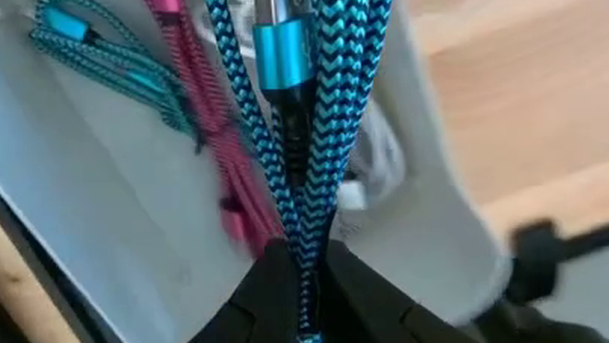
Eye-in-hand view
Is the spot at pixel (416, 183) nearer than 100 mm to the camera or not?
no
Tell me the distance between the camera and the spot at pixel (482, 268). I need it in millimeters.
198
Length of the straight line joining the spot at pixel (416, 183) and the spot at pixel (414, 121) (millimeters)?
32
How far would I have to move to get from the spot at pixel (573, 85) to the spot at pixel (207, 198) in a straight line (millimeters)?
194
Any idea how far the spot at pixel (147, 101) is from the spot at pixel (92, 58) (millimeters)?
29
